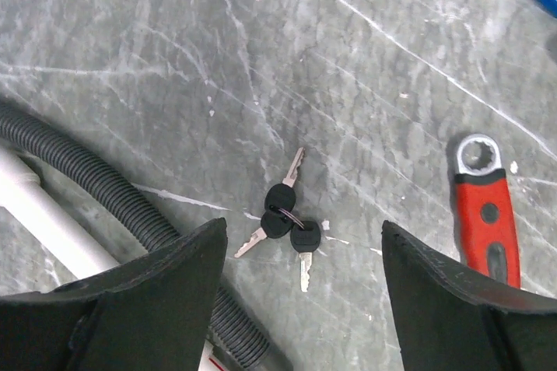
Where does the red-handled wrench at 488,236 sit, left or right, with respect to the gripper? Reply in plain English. To bring the tool in line with the red-handled wrench at 488,236, nudge it right.
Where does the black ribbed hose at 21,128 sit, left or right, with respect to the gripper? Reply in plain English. To bring the tool in line with the black ribbed hose at 21,128, nudge it left.
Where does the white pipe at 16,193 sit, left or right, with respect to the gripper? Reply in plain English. To bring the tool in line with the white pipe at 16,193, nudge it left.
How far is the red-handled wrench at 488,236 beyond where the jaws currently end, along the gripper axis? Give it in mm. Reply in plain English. Along the gripper's pointing direction, the red-handled wrench at 488,236 lies ahead of the fingertips by 39 mm.
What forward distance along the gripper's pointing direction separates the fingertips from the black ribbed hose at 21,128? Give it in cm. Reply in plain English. Counting only the direction the gripper points, the black ribbed hose at 21,128 is ahead of the jaw tips by 10.9 cm.
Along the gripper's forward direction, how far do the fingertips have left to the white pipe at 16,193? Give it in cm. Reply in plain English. Along the tool axis, the white pipe at 16,193 sits beyond the tool tip by 6.6 cm.
